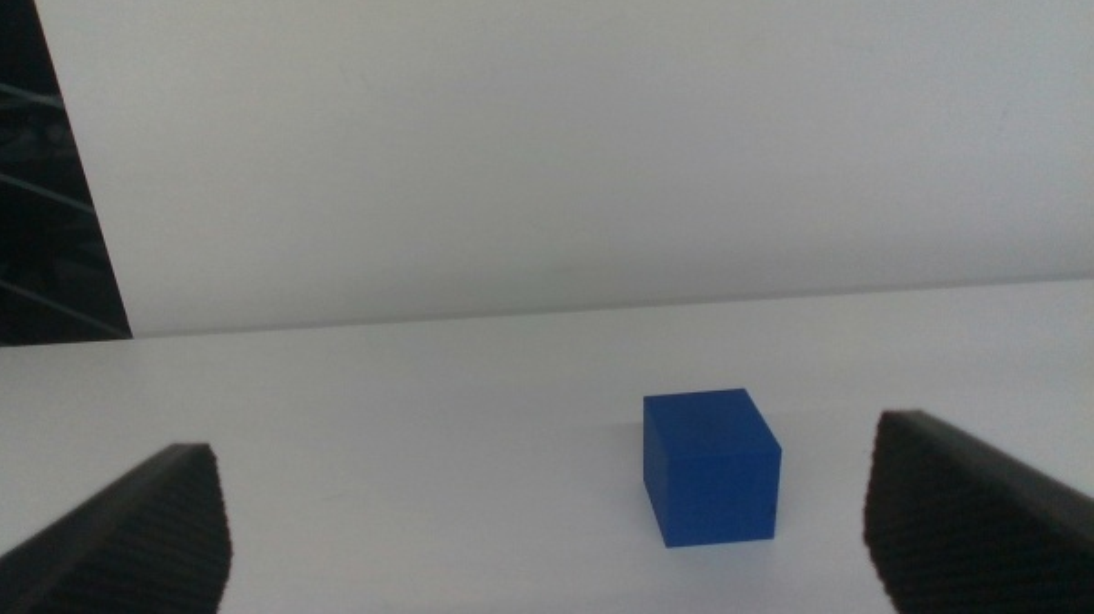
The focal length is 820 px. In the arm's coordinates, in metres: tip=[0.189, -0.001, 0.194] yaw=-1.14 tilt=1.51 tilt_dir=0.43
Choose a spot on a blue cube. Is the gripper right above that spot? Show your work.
Blue cube: at (709, 465)
Spot straight below the gripper: below the image
Gap right in the image: about 0.077 m
Gap up in the image: about 0.191 m
Image right, in the arm's axes = (cos(yaw), sin(yaw)) = (cos(-1.14), sin(-1.14)) = (0.418, -0.909)
Image up, in the arm's axes = (-sin(yaw), cos(yaw)) = (0.909, 0.418)
Move = gap right * image right + gap up * image up = 0.077 * (0.418, -0.909) + 0.191 * (0.909, 0.418) = (0.206, 0.010) m
New position = tip + move = (0.189, -0.001) + (0.206, 0.010) = (0.395, 0.009) m
Length of the move = sqrt(0.206^2 + 0.010^2) = 0.206 m
Lined up (within 0.02 m)? 0.206 >= 0.02, so no
